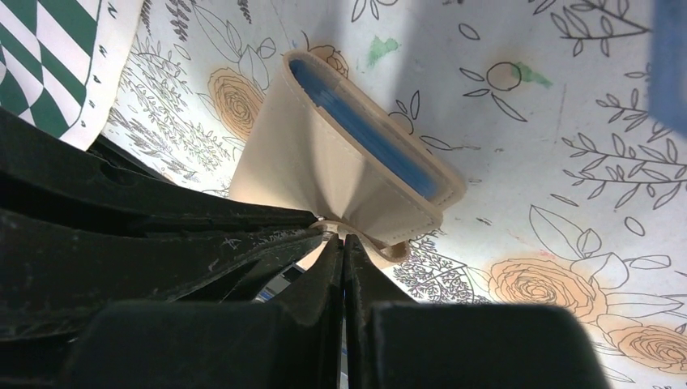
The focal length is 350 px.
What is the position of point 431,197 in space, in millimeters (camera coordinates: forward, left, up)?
(124, -30, 0)

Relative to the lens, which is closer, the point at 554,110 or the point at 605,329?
the point at 554,110

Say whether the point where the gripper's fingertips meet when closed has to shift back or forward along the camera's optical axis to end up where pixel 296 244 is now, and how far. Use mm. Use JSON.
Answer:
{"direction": "back", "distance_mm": 18}

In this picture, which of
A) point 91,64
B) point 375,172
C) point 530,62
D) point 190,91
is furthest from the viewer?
point 91,64

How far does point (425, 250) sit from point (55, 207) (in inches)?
5.09

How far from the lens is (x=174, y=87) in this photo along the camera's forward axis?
0.18 meters

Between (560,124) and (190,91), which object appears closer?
(560,124)

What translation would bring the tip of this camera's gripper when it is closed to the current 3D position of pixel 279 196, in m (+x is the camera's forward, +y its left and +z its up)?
(0.003, 0.029, 0.019)

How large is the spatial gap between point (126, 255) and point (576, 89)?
0.11 metres

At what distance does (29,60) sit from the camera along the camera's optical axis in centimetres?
25.2

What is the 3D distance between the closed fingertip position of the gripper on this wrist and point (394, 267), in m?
0.04

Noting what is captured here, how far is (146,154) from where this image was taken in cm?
25.6

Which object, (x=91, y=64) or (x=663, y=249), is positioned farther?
(x=91, y=64)

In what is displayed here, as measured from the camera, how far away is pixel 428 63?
99mm

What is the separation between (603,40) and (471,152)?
4.4 centimetres

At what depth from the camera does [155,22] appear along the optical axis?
151mm

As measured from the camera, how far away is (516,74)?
8.9cm

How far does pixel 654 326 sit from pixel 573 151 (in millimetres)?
74

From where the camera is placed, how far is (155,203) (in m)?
0.09

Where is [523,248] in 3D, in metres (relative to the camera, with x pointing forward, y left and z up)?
(0.125, -0.063, -0.018)

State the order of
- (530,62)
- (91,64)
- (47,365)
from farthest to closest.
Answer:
(91,64) > (530,62) > (47,365)

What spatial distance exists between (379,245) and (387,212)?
21mm

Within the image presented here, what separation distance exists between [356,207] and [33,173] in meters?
0.09

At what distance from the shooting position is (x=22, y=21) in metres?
0.22

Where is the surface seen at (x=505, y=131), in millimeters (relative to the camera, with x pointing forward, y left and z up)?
(100, -45, 19)

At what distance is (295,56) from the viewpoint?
0.12 metres

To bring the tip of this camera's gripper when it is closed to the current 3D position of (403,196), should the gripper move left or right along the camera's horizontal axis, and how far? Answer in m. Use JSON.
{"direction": "right", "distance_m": 0.020}
